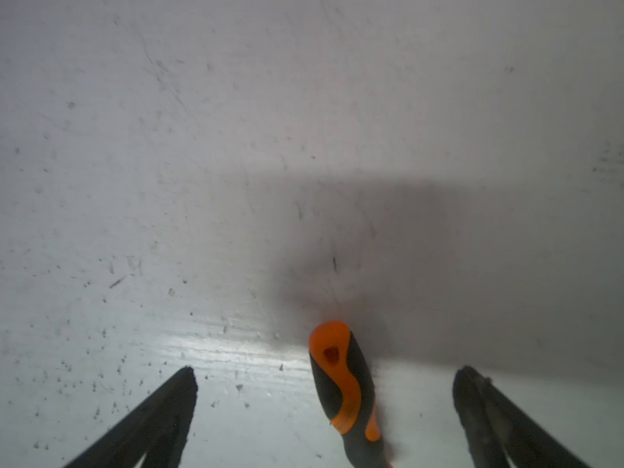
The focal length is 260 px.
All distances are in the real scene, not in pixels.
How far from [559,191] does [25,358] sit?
11.70 inches

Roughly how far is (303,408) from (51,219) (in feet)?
0.56

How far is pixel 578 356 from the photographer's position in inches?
4.66

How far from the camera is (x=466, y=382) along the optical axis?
0.09 m

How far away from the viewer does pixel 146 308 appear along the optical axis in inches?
5.87

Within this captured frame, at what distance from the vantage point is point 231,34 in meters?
0.14

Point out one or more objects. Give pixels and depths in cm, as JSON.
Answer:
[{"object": "black-and-orange handle", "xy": [343, 380], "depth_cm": 11.2}]

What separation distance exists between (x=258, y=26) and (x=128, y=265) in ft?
0.45

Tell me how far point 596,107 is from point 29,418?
338mm

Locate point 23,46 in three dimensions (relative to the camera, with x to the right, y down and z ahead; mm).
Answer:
(-161, -99, 155)

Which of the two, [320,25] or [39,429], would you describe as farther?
[39,429]

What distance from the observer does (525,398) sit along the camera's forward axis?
0.402 feet

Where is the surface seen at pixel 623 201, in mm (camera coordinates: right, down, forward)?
(147, -15, 114)

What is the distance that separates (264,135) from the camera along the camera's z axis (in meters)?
0.14

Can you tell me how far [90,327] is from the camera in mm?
154

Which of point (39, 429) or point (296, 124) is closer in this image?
point (296, 124)

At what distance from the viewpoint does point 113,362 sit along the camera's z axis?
153mm

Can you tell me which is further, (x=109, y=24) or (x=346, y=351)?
(x=109, y=24)
